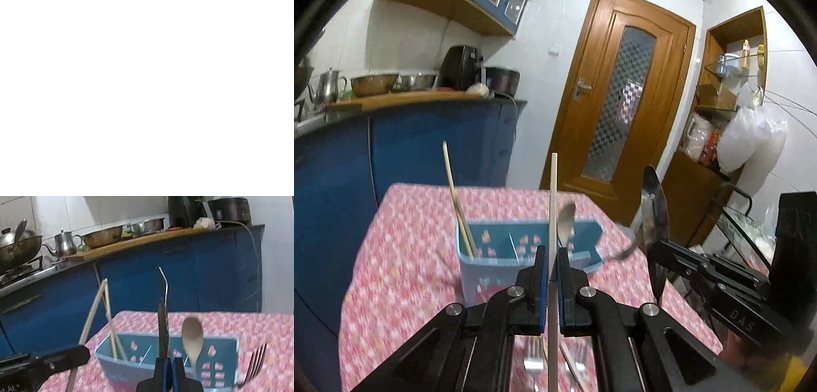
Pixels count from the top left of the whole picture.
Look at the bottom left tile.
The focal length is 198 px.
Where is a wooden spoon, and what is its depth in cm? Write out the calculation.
Location: (193, 337)
Edges: (182, 341), (203, 341)
Span in the image = 203 − 182 = 21 px
Actual span ≈ 2.7 cm
Distance = focal length × actual span / span in the image = 198 × 2.7 / 21 = 25.5 cm
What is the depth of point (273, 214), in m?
1.165
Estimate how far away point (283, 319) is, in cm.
45.5
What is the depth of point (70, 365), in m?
0.151
